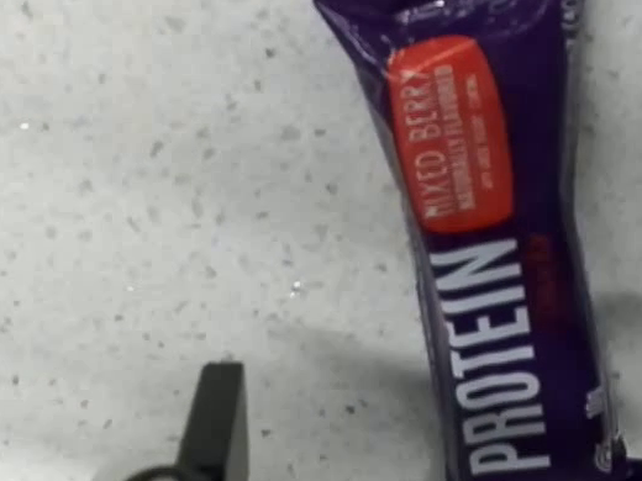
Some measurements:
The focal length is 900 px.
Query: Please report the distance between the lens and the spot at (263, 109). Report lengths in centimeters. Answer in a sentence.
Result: Along the camera's viewing axis, the spot at (263, 109) is 18.4 cm out.
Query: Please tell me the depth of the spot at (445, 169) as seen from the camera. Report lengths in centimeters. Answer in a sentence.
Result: Along the camera's viewing axis, the spot at (445, 169) is 16.7 cm out.
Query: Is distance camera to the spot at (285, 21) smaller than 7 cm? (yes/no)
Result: No
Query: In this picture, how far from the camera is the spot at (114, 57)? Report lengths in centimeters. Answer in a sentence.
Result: From the viewpoint of this photo, the spot at (114, 57) is 18.2 cm away.
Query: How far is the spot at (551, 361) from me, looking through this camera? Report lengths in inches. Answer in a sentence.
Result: The spot at (551, 361) sits 7.1 in from the camera.
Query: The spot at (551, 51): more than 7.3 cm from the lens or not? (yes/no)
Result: Yes
